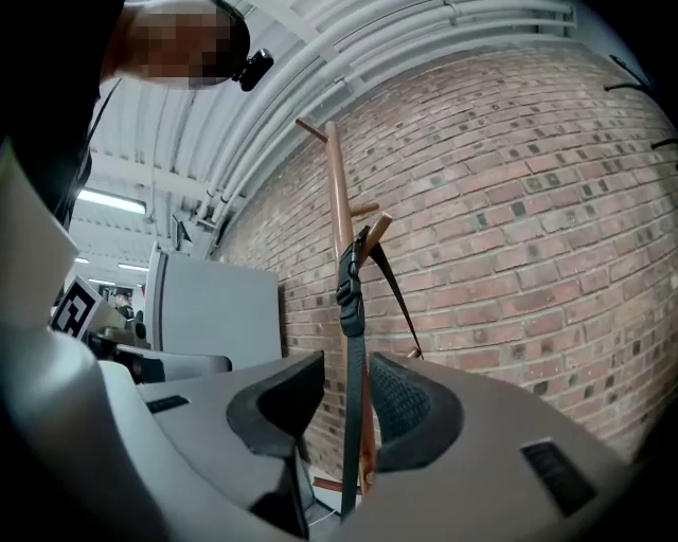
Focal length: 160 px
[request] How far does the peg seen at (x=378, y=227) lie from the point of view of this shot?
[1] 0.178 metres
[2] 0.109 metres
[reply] 1
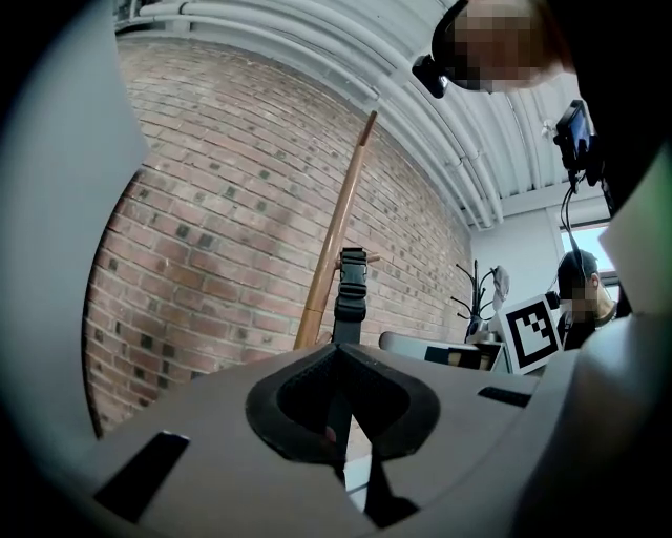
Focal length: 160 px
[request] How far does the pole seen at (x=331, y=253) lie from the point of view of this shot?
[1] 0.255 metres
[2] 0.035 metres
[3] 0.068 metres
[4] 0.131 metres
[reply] 1
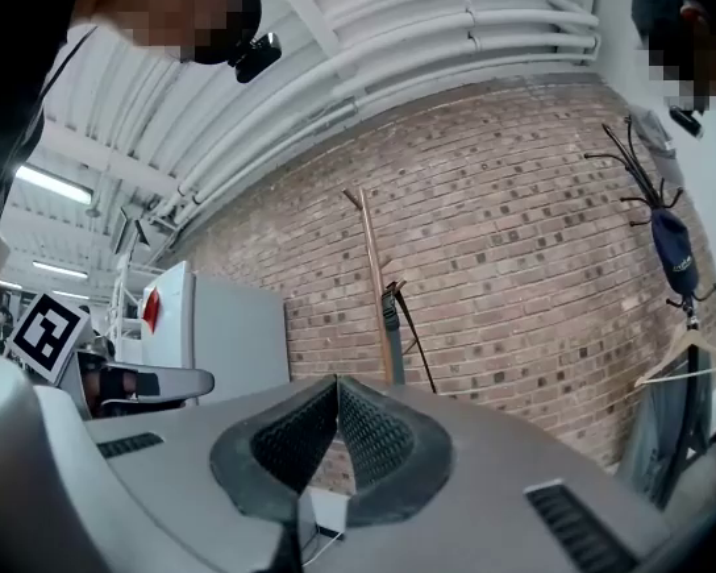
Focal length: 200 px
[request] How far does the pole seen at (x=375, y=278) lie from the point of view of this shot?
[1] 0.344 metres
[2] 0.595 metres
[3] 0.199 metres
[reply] 2
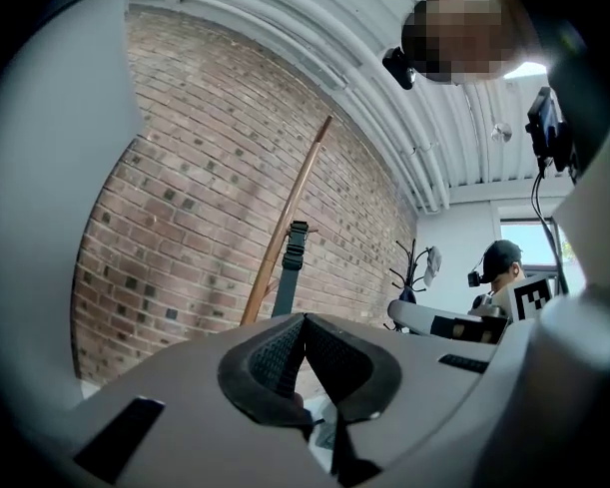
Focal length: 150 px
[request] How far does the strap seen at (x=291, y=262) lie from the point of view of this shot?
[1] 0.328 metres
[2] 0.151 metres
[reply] 1
